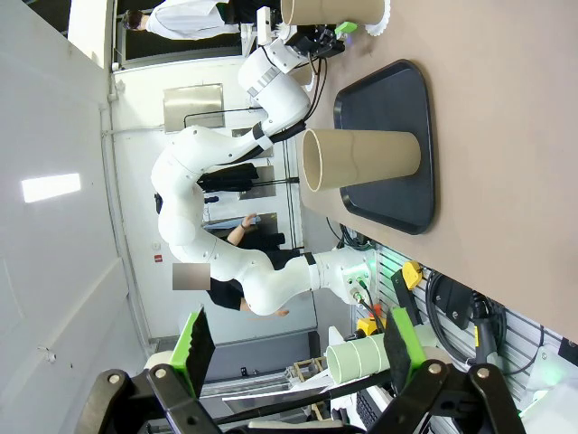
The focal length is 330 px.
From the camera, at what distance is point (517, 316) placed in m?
0.438

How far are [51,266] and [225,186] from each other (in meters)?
2.271

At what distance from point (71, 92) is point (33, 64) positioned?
83.3cm

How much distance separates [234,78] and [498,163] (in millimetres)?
4326

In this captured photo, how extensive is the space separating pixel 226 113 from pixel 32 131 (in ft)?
8.336

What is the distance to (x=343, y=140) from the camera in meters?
0.408

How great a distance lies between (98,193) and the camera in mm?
3434

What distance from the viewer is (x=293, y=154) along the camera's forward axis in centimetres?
420.9

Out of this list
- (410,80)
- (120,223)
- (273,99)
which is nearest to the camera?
(410,80)

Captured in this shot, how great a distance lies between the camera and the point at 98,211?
11.161 ft

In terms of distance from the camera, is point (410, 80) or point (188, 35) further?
point (188, 35)

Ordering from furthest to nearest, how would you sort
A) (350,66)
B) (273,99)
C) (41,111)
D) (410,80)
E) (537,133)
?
(41,111)
(273,99)
(350,66)
(410,80)
(537,133)

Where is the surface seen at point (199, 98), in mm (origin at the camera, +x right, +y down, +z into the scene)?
(-1209, -1682, 3996)

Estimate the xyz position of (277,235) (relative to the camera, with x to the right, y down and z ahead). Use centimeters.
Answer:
(-16.5, 12.7, 418.7)

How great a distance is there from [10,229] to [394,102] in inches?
95.11

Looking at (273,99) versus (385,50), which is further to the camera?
(273,99)

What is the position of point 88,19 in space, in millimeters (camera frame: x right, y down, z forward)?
(-2790, -2848, 3262)

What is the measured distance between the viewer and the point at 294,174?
4242mm

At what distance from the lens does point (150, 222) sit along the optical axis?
408.6 cm

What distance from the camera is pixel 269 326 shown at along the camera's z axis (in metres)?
4.562

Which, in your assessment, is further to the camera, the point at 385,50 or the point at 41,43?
the point at 41,43

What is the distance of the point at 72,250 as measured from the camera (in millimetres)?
2633

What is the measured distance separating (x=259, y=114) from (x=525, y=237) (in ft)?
13.748
